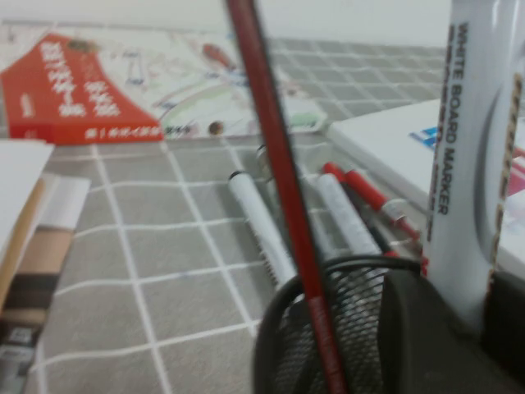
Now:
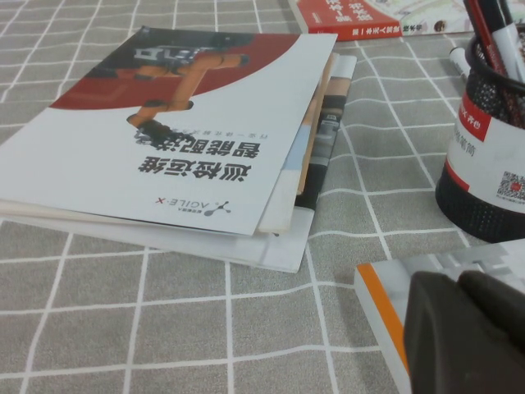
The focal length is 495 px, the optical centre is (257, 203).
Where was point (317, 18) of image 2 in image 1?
[28, 106]
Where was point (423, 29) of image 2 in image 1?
[193, 132]
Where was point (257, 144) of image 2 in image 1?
out of view
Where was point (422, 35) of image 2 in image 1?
[193, 140]
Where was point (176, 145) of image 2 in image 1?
out of view
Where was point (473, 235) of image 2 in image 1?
out of view
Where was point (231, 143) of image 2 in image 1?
out of view
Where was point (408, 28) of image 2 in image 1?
[173, 130]
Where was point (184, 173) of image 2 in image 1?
out of view
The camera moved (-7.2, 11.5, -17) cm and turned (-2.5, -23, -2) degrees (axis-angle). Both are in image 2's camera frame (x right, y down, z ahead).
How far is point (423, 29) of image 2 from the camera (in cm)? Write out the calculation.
In image 1: (193, 132)
Lens distortion: small
Without the rotation = (193, 132) rotated by (2.5, 23, 2) degrees = (399, 108)
Parallax in y = 108 - 29 = 79 px
Pixels from centre = 108 - 203 = -95 px
Depth = (focal length * move down - pixels from centre * move ahead) / parallax = (495 * 11.5 - (-95) * (-17)) / 79 = (5692.5 - 1615) / 79 = 4077.5 / 79 = 51.6 cm
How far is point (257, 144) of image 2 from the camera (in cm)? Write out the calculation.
In image 1: out of view, so can't triangulate
Depth ≈ 34.9 cm
